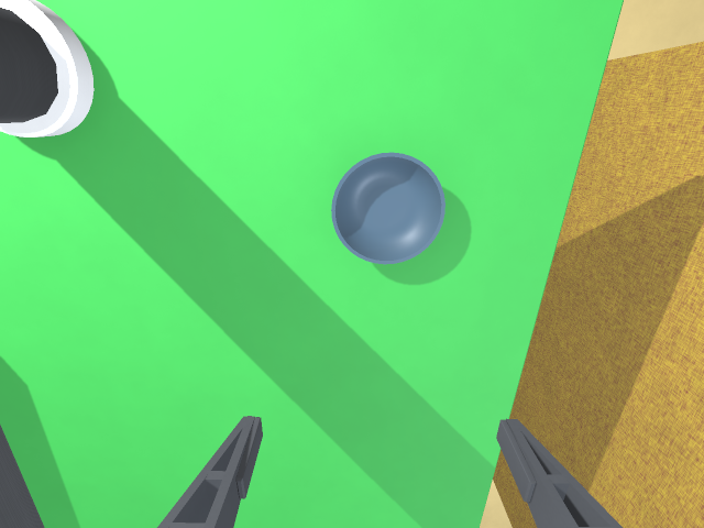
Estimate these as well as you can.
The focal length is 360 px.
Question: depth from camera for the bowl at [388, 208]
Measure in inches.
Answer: Somewhere near 11.7 inches.

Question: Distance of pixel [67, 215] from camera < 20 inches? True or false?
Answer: True.

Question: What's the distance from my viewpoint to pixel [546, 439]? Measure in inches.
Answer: The camera is 36.9 inches from pixel [546, 439].

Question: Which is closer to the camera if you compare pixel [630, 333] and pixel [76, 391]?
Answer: Pixel [76, 391] is in front.

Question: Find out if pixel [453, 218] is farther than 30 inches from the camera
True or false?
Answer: False.

